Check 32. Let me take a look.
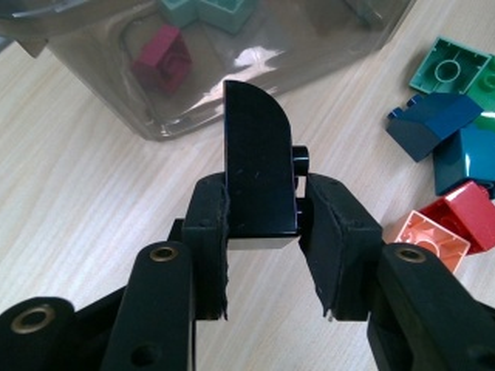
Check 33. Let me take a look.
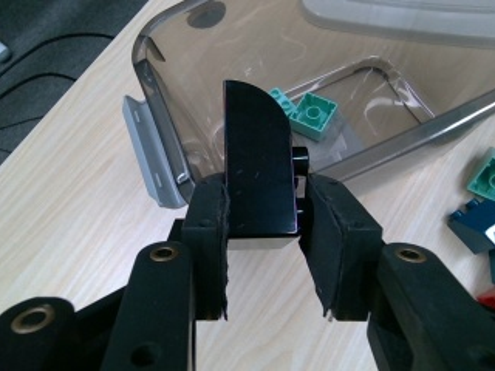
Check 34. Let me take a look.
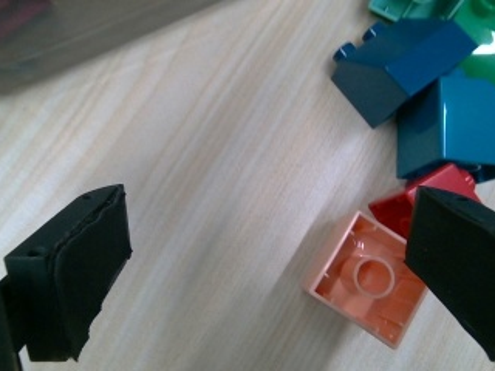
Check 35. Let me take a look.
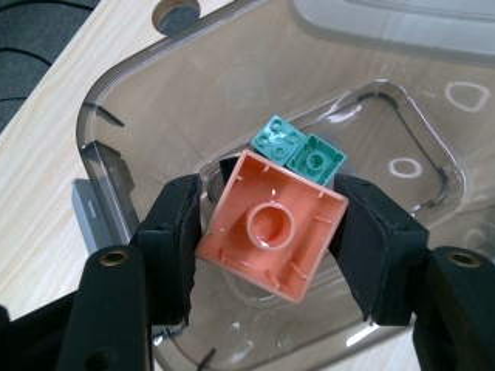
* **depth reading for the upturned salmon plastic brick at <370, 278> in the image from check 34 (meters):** 0.11
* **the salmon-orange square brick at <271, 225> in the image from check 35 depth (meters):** 0.10
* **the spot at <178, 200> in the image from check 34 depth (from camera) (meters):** 0.14
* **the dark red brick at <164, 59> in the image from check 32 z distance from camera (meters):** 0.15
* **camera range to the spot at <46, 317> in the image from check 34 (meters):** 0.06
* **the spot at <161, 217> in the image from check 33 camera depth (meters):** 0.32
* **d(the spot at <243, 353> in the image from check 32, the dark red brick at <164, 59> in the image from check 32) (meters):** 0.16
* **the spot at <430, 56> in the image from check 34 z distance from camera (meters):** 0.12
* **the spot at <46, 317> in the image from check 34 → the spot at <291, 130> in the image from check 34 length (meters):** 0.11
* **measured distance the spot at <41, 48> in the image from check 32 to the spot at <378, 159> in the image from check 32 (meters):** 0.19
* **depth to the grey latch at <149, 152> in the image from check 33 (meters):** 0.22
